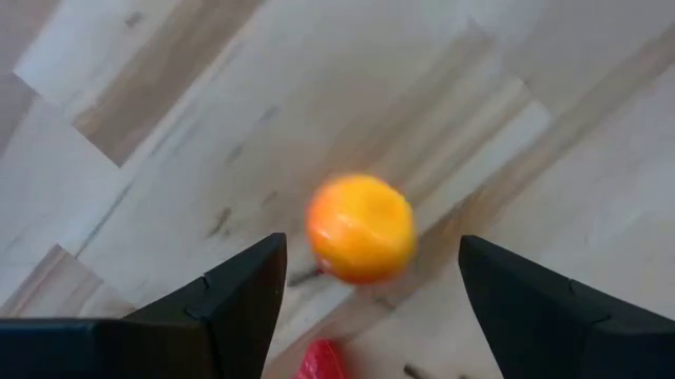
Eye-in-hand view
[INFO] Camera frame vertical offset sign from the tool axis for the orange fruit: up
[INFO] the orange fruit camera distance: 9 cm
